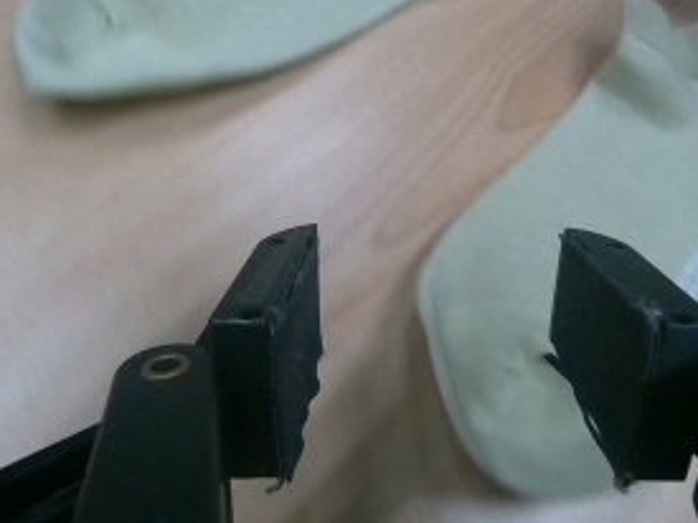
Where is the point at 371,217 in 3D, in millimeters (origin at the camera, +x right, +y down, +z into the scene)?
(6, -12, 146)

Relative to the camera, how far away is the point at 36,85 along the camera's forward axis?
0.468 ft

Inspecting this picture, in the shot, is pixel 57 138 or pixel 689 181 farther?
pixel 689 181

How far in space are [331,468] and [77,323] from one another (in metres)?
0.063

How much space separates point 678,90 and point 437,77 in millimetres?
80

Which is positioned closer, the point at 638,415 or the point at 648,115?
the point at 638,415

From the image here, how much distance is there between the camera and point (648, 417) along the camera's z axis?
0.072 meters

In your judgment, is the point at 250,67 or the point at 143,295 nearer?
the point at 143,295

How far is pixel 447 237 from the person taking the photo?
0.146m

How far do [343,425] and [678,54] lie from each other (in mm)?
160

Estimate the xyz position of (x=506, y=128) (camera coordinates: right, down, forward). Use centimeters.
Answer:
(4.9, -4.1, 16.7)

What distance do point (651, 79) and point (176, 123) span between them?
5.74 inches

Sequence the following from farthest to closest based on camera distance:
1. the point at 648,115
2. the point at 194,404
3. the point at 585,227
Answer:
1. the point at 648,115
2. the point at 585,227
3. the point at 194,404

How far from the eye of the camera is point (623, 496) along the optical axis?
12.2 cm

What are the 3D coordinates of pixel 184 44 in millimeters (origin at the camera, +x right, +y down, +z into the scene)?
(-48, -63, 163)

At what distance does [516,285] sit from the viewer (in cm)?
14.2

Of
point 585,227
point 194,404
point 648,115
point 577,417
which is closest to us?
point 194,404

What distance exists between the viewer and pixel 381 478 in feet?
0.385

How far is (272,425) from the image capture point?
0.076 meters

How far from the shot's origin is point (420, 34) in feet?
0.593

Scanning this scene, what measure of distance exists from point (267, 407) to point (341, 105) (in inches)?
4.29

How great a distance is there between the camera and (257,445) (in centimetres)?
7.7
